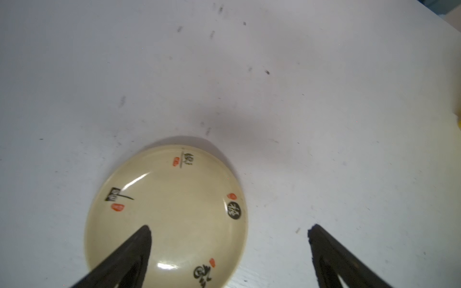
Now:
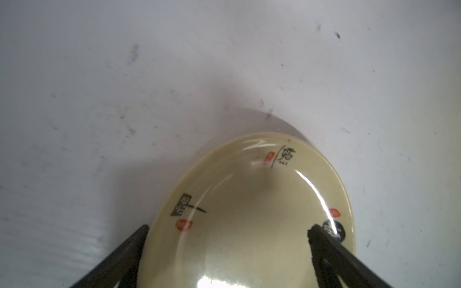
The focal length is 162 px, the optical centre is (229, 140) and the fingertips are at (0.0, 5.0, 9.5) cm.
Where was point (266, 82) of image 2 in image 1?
[206, 110]
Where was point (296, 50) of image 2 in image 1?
[231, 86]
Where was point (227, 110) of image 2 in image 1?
[178, 130]
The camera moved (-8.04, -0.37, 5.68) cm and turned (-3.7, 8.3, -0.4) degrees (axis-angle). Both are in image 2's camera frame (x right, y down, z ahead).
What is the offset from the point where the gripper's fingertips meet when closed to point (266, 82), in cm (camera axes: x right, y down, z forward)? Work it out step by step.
In image 1: (206, 110)
Lens distortion: small
Without the rotation = (206, 110) rotated by (3.7, -8.3, 0.4) degrees = (181, 98)
Shift in x = 181 - 266 = -85 px
Pixels from centre = 181 - 229 = -48 px
Depth = (focal length * move right - pixels from centre * move ahead) / shift = (162 * (-8.04) - (-48) * 5.68) / (-85) = (-1302.48 - (-272.64)) / (-85) = -1029.84 / (-85) = 12.1 cm
Right of the camera ≈ 2.8 cm
Down from the camera ≈ -4.1 cm
From the fingertips = (right, down, depth) - fingertips = (2.8, -4.1, 12.1) - (0.0, 5.0, 9.5) = (2.8, -9.1, 2.6) cm
Between the fingers? no
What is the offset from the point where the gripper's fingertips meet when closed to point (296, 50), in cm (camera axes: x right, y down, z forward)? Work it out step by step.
In image 1: (231, 86)
Lens distortion: small
Without the rotation = (231, 86) rotated by (3.7, -8.3, 0.4) degrees = (208, 73)
Shift in x = 208 - 296 = -88 px
Pixels from centre = 208 - 229 = -21 px
Depth = (focal length * move right - pixels from centre * move ahead) / shift = (162 * (-8.04) - (-21) * 5.68) / (-88) = (-1302.48 - (-119.28)) / (-88) = -1183.2 / (-88) = 13.4 cm
Right of the camera ≈ 5.6 cm
Down from the camera ≈ -7.0 cm
From the fingertips = (right, down, depth) - fingertips = (5.6, -7.0, 13.4) - (0.0, 5.0, 9.5) = (5.6, -12.0, 3.9) cm
Between the fingers? no
